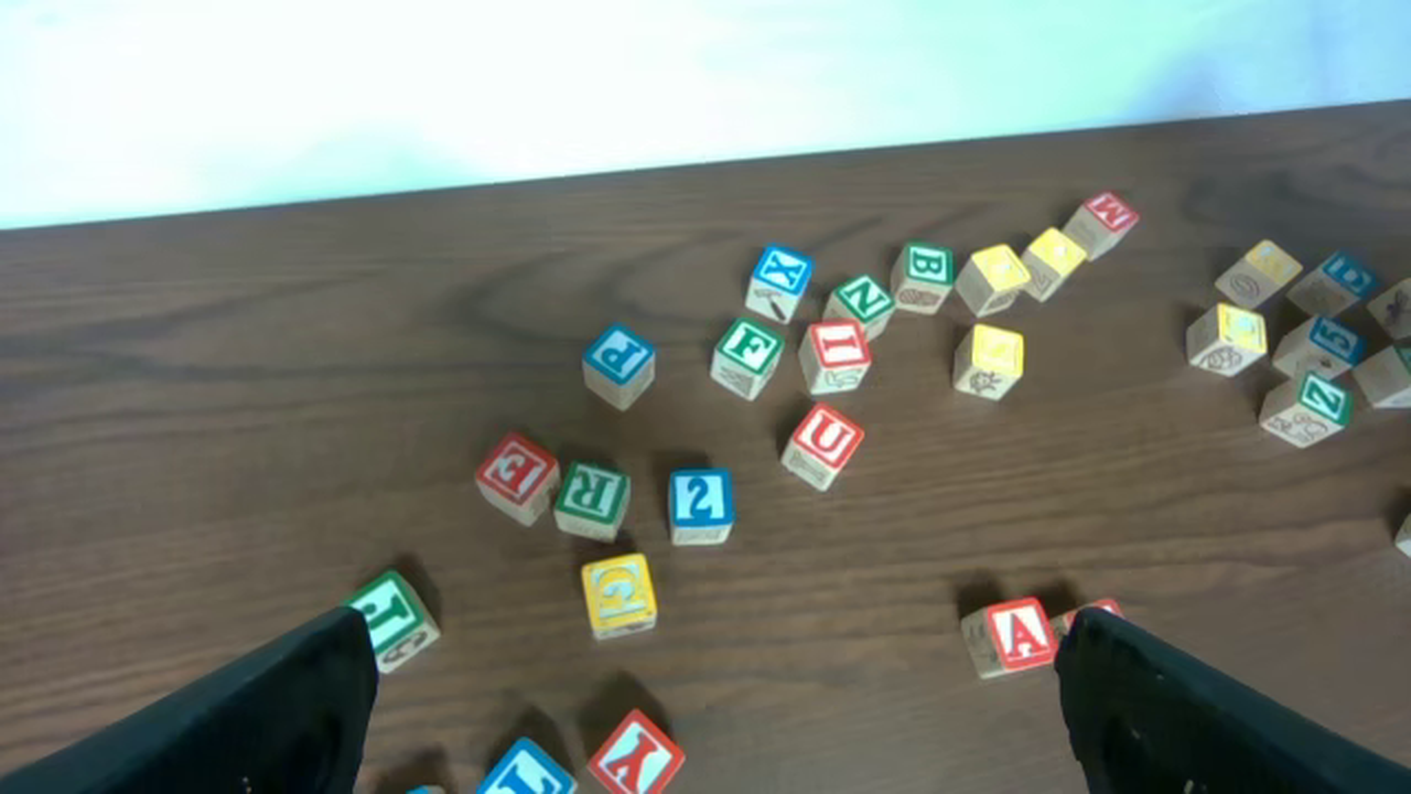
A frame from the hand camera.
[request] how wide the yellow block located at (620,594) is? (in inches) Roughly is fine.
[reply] ~1 in
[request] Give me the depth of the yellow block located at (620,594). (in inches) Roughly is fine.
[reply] ~13 in
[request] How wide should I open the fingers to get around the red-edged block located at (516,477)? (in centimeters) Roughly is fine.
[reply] ~4 cm
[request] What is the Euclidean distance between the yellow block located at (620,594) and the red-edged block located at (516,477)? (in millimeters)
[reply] ~77 mm
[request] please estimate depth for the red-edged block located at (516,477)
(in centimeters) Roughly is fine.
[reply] ~35 cm
